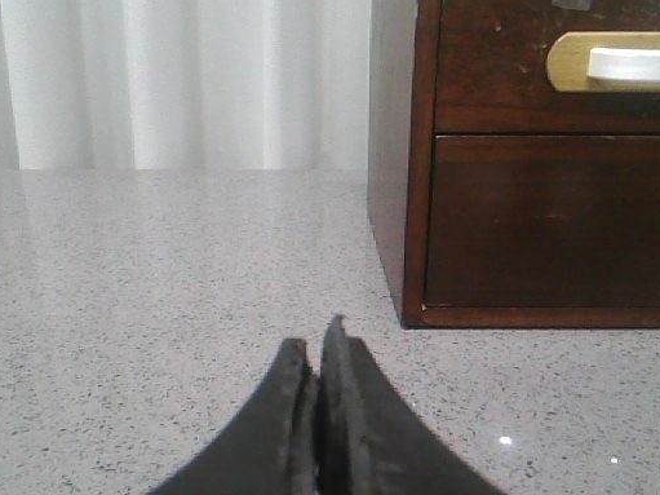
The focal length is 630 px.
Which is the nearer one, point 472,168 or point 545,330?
point 472,168

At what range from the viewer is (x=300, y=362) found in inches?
4.08

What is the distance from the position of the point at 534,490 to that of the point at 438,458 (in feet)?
0.671

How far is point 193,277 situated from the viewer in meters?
0.458

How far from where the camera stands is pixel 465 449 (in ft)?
0.898

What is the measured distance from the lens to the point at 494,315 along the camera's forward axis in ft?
1.229

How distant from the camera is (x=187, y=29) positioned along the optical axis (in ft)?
2.433

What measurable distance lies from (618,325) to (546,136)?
4.89 inches

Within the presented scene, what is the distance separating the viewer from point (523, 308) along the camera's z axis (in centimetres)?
37.4

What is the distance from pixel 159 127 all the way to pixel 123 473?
591 mm

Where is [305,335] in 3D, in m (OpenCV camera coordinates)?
(-0.014, 0.052, 0.372)

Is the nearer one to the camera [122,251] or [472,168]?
[472,168]

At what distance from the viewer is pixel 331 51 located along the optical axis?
759 millimetres

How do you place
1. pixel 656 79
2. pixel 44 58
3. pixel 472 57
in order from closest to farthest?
1. pixel 656 79
2. pixel 472 57
3. pixel 44 58

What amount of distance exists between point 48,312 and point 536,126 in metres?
0.314

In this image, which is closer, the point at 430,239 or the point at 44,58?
the point at 430,239

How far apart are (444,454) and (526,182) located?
29.7 cm

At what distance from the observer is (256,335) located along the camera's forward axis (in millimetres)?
373

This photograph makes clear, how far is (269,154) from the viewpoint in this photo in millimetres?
802

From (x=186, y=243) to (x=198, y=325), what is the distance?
15.7 cm

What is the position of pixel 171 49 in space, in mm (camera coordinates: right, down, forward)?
(-188, -234, 749)

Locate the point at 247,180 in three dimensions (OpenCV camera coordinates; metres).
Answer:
(-0.098, -0.080, 0.751)

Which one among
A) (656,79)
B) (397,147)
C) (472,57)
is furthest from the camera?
(397,147)
